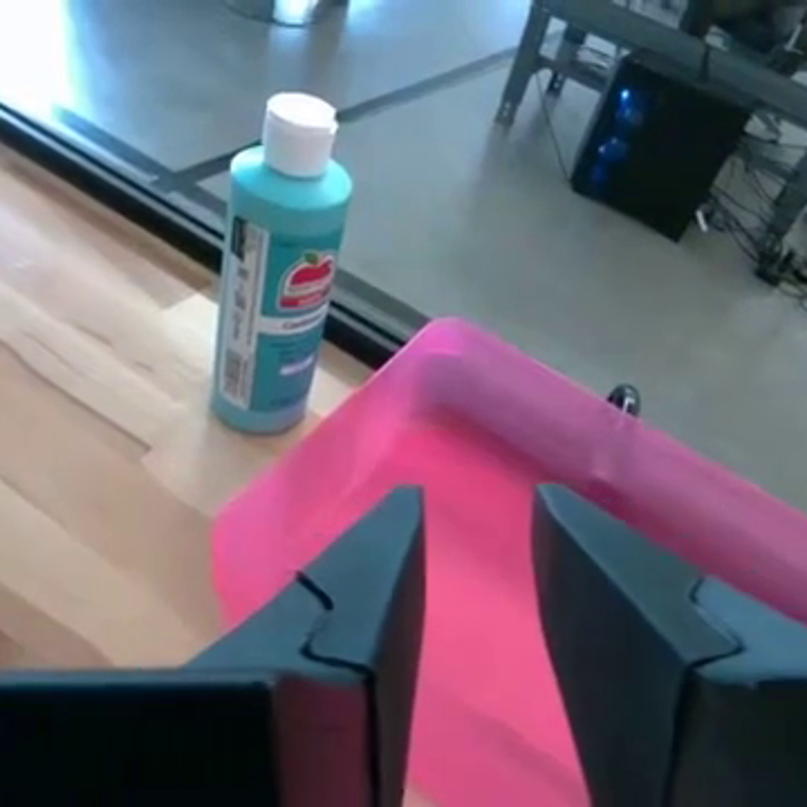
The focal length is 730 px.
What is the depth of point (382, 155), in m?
2.520
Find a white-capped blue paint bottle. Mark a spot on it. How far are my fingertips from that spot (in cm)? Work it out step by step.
Where the fingertips would meet: pixel (494, 519), depth: about 10.9 cm
White-capped blue paint bottle: pixel (290, 189), depth: about 28.6 cm
Ahead = object depth - fingertip depth = 28.6 - 10.9 = 17.7 cm
Right of the fingertips: about -6.3 cm
Down from the fingertips: about -9.9 cm
Distance = sqrt(ahead^2 + right^2 + down^2) = sqrt(17.7^2 + (-6.3)^2 + (-9.9)^2) = 21.2 cm
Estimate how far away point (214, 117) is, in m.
2.398
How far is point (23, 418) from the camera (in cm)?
34.2
